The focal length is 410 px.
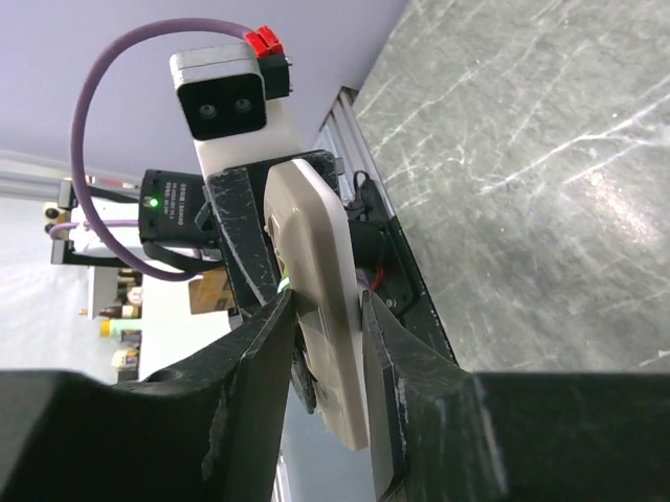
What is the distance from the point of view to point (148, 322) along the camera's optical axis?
2091 mm

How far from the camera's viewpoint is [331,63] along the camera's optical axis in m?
0.636

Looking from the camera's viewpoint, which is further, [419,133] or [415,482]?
[419,133]

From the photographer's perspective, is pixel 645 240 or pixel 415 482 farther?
pixel 645 240

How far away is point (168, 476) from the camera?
5.3 cm

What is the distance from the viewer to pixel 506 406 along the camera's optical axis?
32mm

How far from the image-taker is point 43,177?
2.190 ft

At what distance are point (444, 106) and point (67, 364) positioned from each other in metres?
2.596

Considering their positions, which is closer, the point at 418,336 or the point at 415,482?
the point at 415,482

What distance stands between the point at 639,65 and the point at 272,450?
34.8 cm

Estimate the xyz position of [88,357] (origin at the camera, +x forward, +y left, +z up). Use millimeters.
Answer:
(2348, 1465, -626)

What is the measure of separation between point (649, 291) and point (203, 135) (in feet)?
0.983

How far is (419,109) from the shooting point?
50.9cm

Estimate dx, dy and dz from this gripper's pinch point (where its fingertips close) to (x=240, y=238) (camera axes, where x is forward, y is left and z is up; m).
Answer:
(0.054, 0.045, 0.023)

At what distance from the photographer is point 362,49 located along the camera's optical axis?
24.77 inches

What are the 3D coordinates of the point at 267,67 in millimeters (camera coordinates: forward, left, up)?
(201, 37, 89)

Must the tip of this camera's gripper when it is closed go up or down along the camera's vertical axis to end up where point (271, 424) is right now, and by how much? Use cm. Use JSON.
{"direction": "down", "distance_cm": 2.6}

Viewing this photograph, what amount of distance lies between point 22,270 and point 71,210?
8.210ft

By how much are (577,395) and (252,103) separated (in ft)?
0.694

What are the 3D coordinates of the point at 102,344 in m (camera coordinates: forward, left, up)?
(2.407, 1.419, -0.567)

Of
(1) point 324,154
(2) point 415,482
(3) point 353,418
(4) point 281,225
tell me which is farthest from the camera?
(1) point 324,154

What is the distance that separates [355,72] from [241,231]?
0.536m

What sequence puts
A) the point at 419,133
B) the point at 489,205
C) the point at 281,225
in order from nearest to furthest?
the point at 281,225 → the point at 489,205 → the point at 419,133

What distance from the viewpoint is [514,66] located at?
387 mm

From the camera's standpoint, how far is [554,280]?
0.334 m

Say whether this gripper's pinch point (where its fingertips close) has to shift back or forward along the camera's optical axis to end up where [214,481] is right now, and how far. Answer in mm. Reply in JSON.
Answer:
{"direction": "back", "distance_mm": 81}

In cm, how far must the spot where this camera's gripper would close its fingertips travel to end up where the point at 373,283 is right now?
39.4
